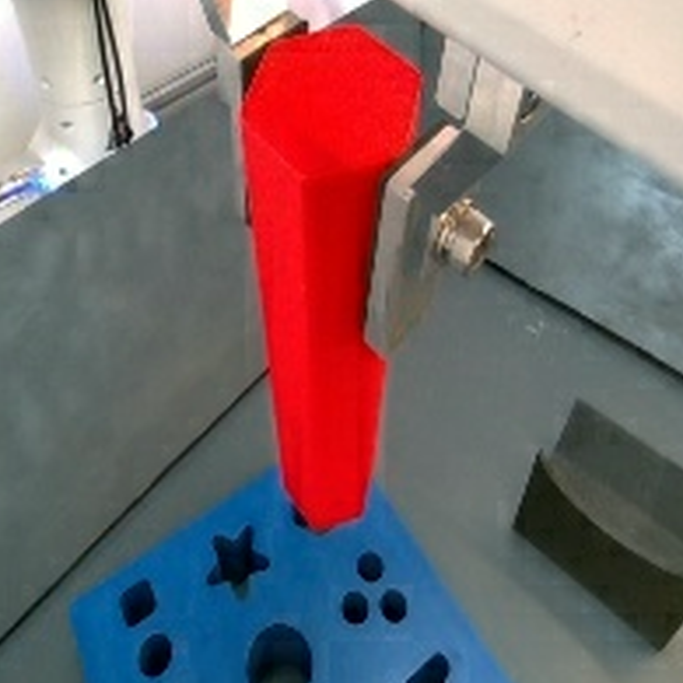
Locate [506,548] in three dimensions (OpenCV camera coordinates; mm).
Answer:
(134, 128, 460)

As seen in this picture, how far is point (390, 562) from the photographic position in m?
0.392

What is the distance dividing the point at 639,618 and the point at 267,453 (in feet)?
1.016

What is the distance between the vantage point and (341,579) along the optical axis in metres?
0.383

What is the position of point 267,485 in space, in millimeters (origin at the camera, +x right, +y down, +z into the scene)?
(-58, 85, 425)

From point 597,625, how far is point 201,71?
892 mm

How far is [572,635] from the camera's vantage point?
42.1 cm

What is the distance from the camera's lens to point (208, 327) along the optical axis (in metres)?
0.519

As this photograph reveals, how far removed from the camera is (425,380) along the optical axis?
1.847 ft

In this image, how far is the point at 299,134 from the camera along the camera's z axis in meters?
0.115

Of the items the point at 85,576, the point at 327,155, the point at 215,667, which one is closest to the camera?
the point at 327,155

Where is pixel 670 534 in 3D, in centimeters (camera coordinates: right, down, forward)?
(26.7, 11.8, 46.5)

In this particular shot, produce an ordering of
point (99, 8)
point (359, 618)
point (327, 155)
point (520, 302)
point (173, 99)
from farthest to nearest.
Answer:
point (173, 99) > point (520, 302) > point (99, 8) > point (359, 618) > point (327, 155)

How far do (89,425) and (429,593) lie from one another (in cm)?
29.0

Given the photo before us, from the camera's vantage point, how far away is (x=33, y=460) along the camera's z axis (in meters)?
0.414

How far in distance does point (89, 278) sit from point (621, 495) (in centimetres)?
47.5

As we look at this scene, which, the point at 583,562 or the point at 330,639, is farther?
the point at 583,562

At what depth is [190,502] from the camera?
47.1 cm

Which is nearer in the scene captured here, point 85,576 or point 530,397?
point 85,576

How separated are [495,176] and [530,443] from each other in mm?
261

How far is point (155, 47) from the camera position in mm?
958

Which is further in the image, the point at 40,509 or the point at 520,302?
the point at 520,302

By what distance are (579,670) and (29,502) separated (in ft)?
1.402
